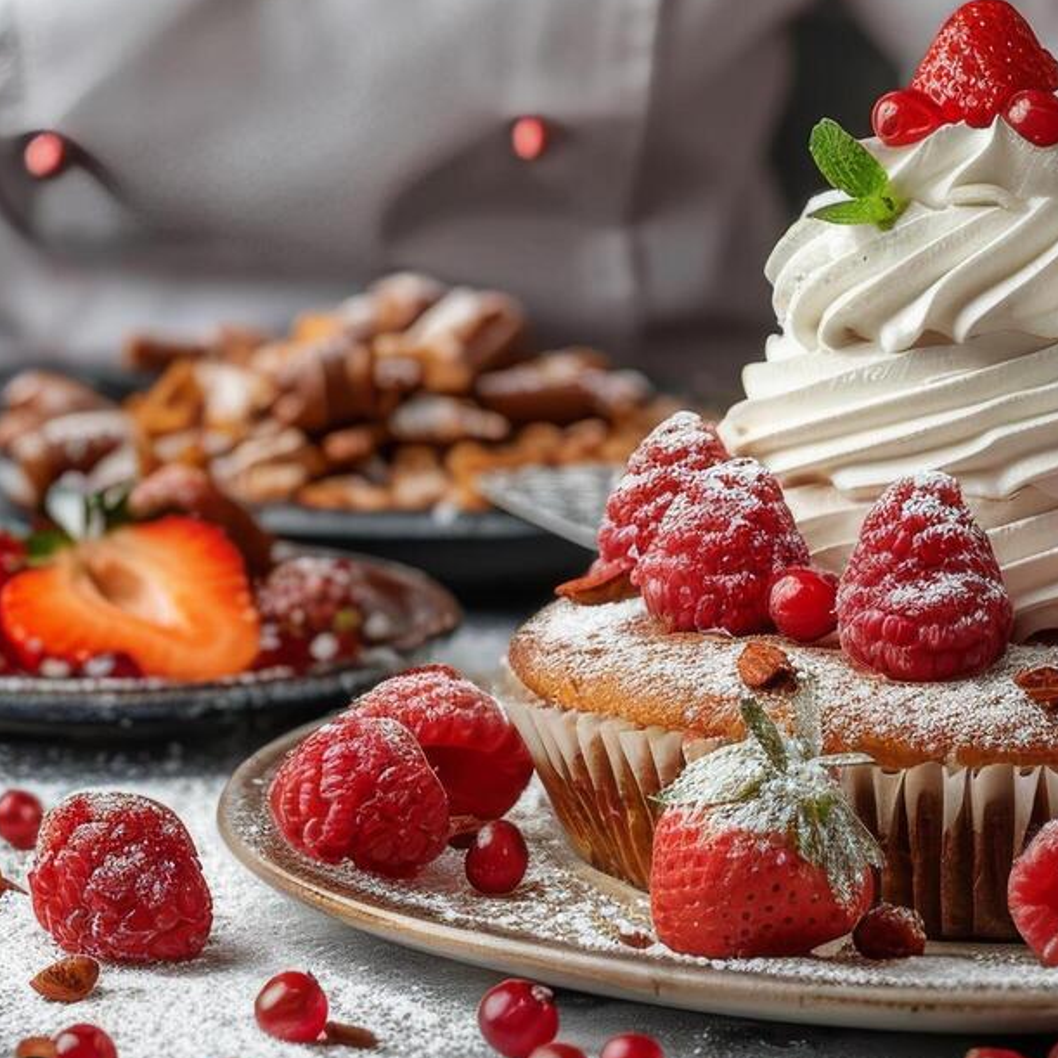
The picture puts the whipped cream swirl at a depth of 0.67 meters.
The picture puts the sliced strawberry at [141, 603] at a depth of 0.77 meters.
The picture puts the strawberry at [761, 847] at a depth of 0.61 meters.
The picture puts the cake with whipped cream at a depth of 0.67 meters.
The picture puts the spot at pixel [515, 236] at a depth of 1.07 meters.
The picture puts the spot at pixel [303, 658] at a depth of 0.77 meters.
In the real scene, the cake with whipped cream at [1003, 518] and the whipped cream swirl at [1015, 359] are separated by 0.03 meters, point to point.
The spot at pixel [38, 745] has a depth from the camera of 0.77 meters.
